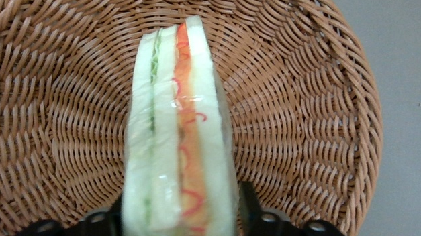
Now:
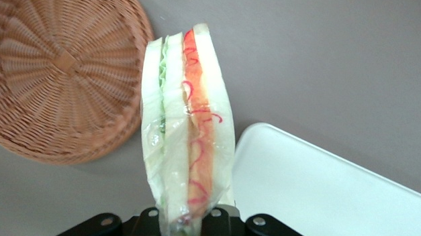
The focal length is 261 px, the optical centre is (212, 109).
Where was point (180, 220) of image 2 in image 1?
moved
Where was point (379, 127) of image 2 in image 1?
out of view
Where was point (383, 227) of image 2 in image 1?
out of view
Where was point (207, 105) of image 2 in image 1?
moved
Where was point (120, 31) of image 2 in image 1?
[283, 102]
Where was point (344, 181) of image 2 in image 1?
out of view
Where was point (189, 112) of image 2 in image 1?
moved
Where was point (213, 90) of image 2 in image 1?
moved
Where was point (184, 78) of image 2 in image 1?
moved
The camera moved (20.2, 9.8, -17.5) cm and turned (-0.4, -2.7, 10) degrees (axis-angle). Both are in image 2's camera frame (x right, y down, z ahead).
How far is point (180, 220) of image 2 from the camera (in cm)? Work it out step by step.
Match in image 1: it moved, so can't triangulate
Estimated depth ≈ 11.1 cm
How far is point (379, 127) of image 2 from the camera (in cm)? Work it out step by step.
Match in image 1: out of view, so can't triangulate
Estimated depth ≈ 41.0 cm
